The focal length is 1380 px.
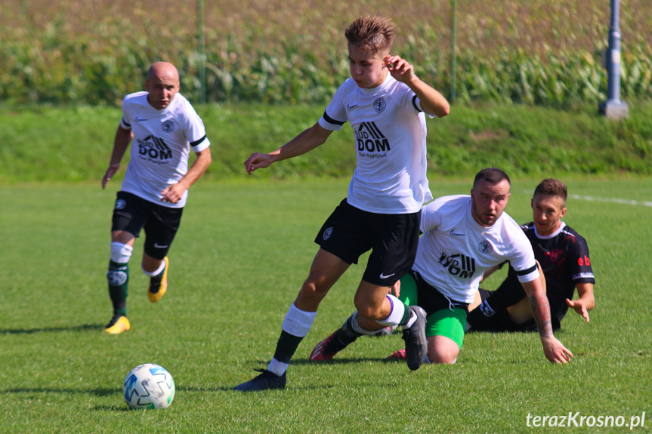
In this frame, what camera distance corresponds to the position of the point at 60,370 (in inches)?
388

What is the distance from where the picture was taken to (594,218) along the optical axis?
72.0 feet

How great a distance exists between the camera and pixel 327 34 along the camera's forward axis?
153 ft

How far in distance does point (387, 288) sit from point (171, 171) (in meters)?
5.10

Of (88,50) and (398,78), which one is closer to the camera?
(398,78)

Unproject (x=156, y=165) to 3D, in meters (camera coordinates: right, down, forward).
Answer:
(-1.64, -0.50, 13.34)

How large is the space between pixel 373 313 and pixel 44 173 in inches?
1217

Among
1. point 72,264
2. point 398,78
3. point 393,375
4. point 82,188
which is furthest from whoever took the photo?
point 82,188

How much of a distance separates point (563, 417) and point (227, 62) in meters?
39.6

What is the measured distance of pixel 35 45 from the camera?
48.4 metres

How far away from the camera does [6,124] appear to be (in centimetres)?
4144

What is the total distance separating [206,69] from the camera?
45437 mm

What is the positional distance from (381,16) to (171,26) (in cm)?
4088

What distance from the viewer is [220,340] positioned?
11.3 metres

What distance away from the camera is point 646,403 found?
23.7ft

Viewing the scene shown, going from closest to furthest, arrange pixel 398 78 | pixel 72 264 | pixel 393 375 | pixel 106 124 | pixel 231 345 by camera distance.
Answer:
pixel 398 78, pixel 393 375, pixel 231 345, pixel 72 264, pixel 106 124

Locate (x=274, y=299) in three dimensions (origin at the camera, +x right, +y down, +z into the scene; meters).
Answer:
(-0.53, 0.85, 14.21)

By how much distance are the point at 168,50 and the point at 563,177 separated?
16.9 m

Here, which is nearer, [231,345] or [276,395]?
[276,395]

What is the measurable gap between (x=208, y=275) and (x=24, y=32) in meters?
34.7

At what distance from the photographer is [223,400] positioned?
322 inches

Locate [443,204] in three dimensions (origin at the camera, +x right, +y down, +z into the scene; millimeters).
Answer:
(882, -96, 10336)

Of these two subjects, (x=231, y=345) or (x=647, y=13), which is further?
(x=647, y=13)
